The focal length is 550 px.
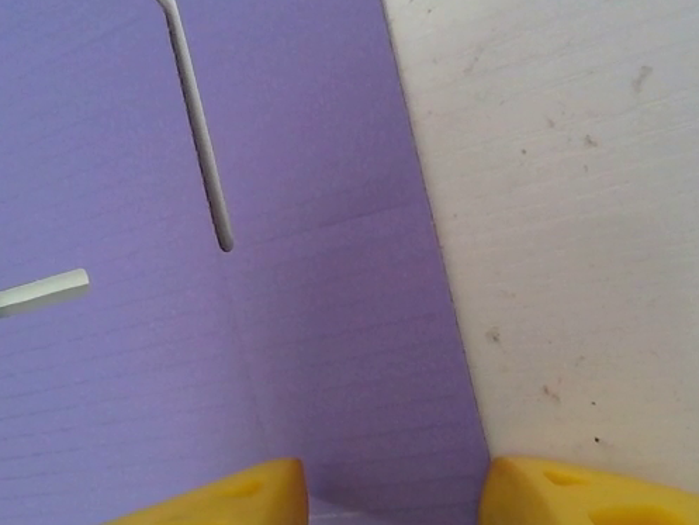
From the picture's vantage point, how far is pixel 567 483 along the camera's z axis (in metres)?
0.075

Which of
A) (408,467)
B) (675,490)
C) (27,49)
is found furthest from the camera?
(27,49)

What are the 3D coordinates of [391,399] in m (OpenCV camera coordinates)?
(0.007, 0.023, 0.091)

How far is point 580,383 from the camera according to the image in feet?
0.258

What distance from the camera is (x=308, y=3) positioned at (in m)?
0.089

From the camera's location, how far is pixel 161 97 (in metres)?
0.102

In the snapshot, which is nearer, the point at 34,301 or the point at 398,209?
the point at 398,209

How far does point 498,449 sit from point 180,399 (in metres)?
0.061

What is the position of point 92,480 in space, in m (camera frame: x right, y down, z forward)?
(-0.055, 0.047, 0.122)

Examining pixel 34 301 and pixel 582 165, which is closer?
pixel 582 165

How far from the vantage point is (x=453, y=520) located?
8.9cm

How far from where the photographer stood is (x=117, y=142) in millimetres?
108

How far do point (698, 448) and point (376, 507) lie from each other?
5.2 cm

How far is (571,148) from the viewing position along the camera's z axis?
0.075 meters

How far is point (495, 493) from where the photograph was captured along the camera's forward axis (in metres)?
0.085

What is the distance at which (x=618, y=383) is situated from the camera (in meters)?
0.076

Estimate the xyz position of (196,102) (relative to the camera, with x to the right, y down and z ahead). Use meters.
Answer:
(-0.027, -0.029, 0.100)

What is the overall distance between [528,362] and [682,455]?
0.025 metres

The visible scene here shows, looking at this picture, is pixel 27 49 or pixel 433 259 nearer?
pixel 433 259

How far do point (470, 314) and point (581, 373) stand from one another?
1.8 centimetres

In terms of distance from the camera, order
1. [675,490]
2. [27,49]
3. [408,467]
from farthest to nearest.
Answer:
1. [27,49]
2. [408,467]
3. [675,490]

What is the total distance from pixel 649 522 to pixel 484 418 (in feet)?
0.087
